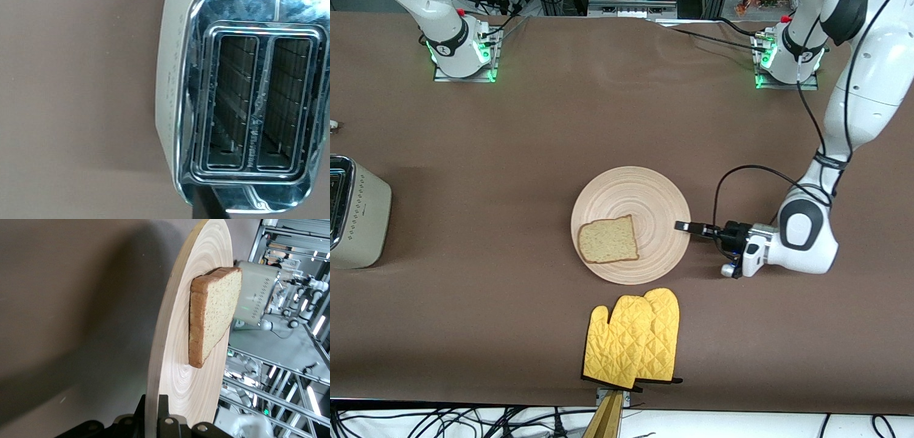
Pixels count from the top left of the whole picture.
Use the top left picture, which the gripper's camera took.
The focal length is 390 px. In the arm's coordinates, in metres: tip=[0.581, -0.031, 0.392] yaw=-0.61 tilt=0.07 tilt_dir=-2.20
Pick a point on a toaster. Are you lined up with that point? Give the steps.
Toaster: at (251, 91)
Spot straight below the gripper: (98, 43)
Error right in the picture ≈ 0.155 m
Error up in the picture ≈ -0.021 m
Picture right, in the arm's axes = (cos(yaw), sin(yaw)) = (cos(-0.61), sin(-0.61)) = (0.820, -0.573)
Picture up, in the arm's axes = (-sin(yaw), cos(yaw)) = (0.573, 0.820)
Move = error right × picture right + error up × picture up = 0.155 × (0.820, -0.573) + (-0.021) × (0.573, 0.820) = (0.115, -0.106) m
New position = tip + move = (0.581, -0.031) + (0.115, -0.106) = (0.696, -0.137) m
Distance to move = √(0.115² + (-0.106)²) = 0.156 m
Lined up (within 0.02 m)? 0.156 ≥ 0.02, so no
